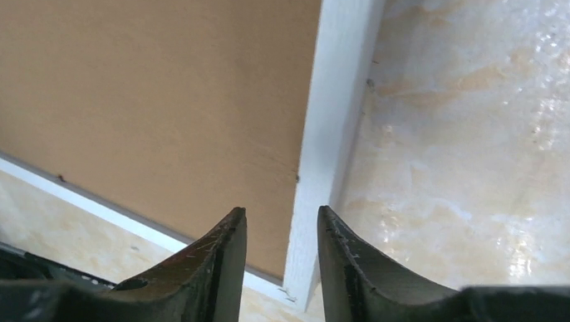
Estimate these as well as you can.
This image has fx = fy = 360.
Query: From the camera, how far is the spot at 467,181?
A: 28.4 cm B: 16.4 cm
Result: B
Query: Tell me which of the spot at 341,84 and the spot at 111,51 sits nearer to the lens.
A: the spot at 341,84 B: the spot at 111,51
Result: A
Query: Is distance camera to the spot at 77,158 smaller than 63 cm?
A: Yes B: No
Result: A
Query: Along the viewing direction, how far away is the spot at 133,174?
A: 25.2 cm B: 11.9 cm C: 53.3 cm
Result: A
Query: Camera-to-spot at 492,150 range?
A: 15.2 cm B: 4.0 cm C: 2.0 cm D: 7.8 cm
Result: A
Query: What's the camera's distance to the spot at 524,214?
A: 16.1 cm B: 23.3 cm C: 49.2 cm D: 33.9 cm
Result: A
